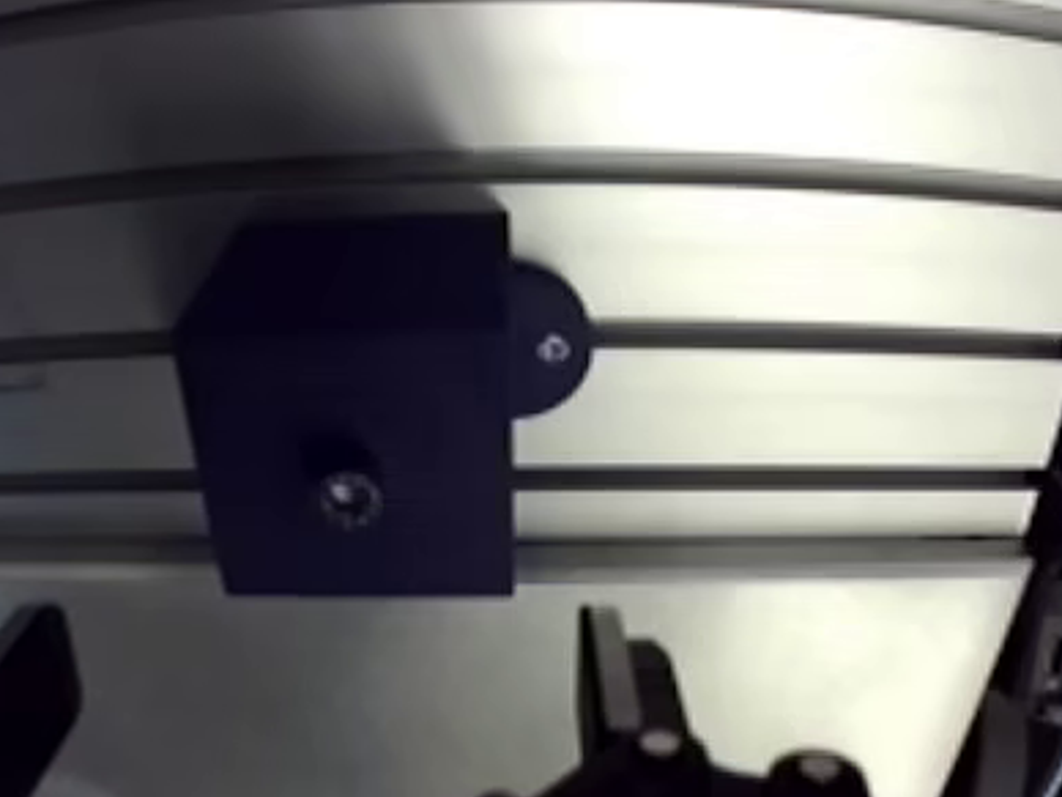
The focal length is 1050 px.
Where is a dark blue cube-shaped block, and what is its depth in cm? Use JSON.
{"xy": [340, 330], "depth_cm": 22.2}
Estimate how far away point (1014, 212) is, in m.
0.27
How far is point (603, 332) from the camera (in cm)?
30.1
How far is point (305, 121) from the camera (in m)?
0.26
